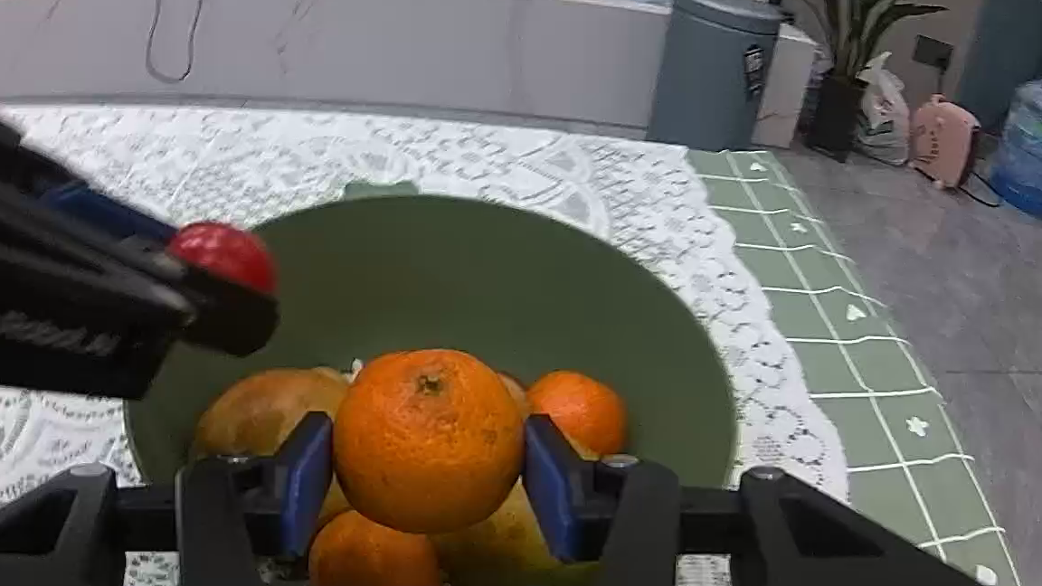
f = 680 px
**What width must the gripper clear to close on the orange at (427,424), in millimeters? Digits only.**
36

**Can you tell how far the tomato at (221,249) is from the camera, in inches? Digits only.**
6.8

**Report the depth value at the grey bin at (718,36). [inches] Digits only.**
48.6

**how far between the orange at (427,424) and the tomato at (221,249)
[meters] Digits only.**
0.083

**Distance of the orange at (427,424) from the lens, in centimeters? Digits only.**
12.1

